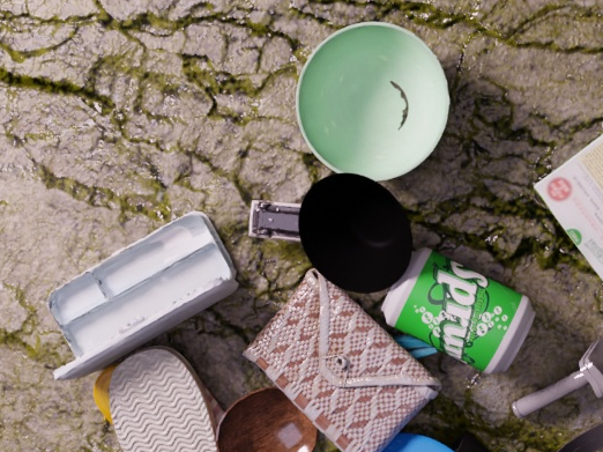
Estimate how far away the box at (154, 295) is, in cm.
111.2
